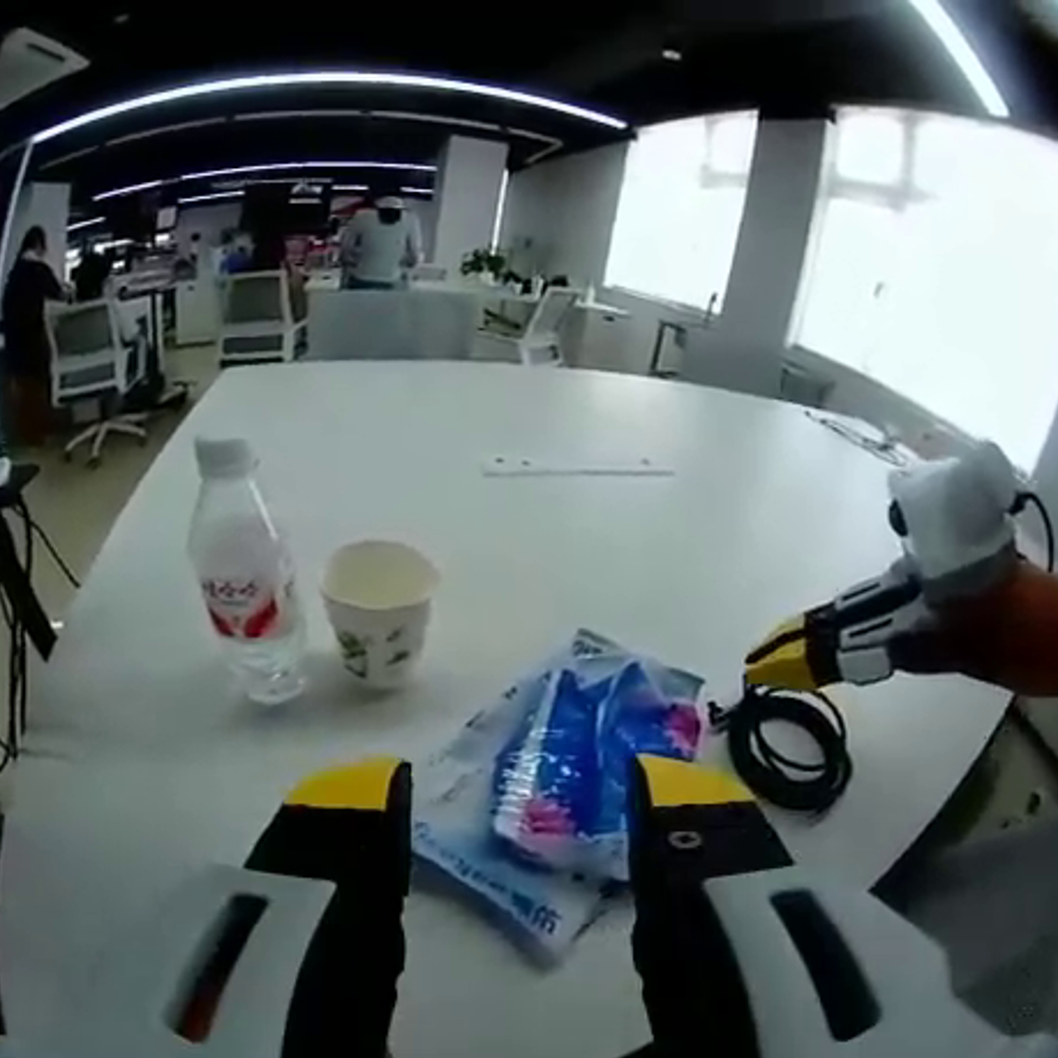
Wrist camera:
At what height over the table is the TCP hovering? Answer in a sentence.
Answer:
The drop is 146 millimetres.
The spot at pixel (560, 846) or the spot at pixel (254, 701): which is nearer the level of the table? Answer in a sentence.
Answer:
It's the spot at pixel (254, 701).
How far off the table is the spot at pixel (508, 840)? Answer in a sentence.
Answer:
It's 20 millimetres up.
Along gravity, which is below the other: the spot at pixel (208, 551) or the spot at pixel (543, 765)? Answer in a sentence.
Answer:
It's the spot at pixel (543, 765).
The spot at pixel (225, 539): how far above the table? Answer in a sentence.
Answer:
Its height is 125 millimetres.
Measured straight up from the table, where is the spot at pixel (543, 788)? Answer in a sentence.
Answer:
It's 19 millimetres up.
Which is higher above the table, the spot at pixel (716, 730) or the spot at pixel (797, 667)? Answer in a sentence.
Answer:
The spot at pixel (797, 667) is higher.
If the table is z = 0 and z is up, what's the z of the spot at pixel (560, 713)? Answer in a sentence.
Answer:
It's 22 millimetres up.
